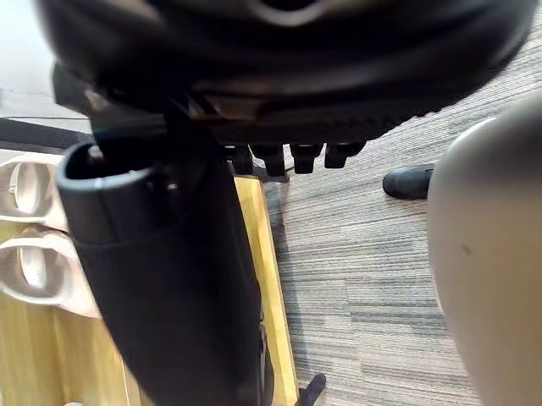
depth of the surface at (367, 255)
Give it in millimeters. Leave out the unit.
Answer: 568
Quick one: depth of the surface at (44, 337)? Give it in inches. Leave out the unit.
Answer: 15.3
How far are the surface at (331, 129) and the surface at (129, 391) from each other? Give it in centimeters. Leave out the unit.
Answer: 37.5
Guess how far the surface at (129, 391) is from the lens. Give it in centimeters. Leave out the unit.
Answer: 29.1
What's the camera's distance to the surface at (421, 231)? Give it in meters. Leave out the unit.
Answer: 0.511
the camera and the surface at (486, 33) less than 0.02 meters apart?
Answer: no
